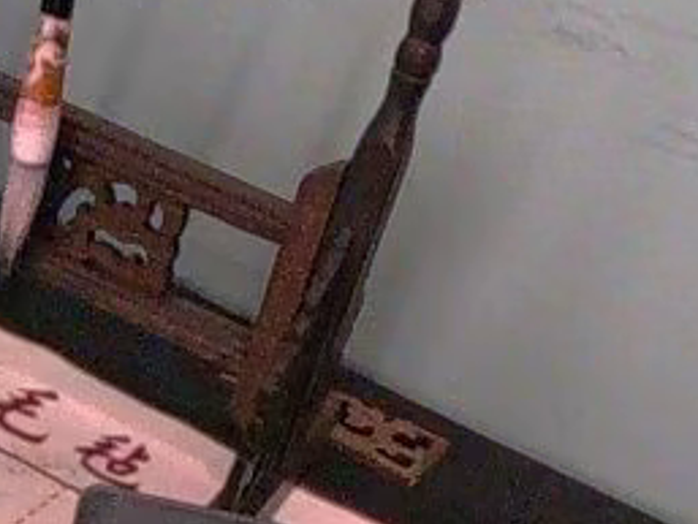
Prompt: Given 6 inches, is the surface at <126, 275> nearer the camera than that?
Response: Nope.

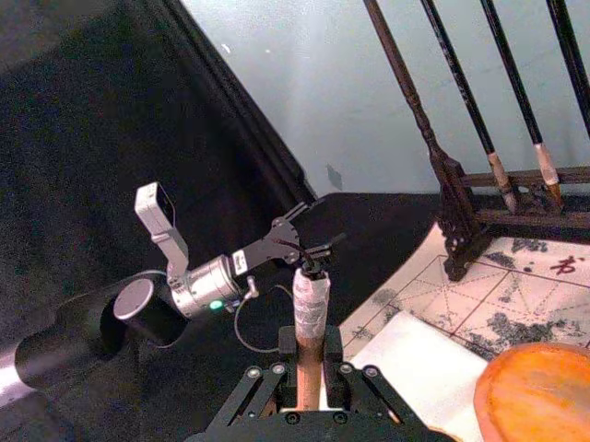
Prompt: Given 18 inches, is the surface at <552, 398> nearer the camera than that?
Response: Yep.

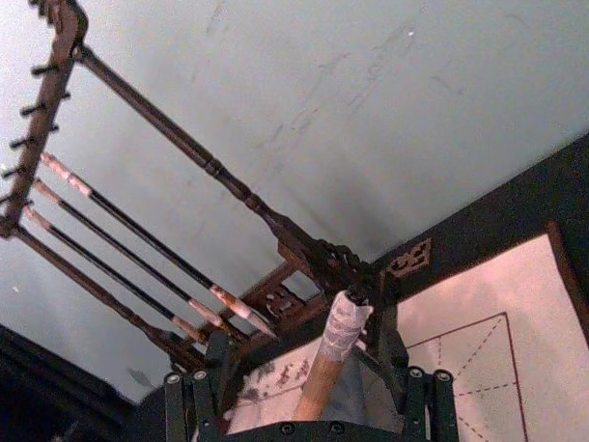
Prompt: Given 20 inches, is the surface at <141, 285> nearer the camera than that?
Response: Nope.

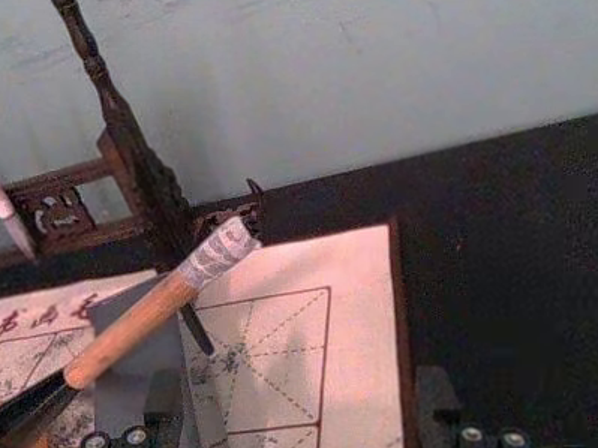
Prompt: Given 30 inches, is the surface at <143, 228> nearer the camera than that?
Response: Yep.

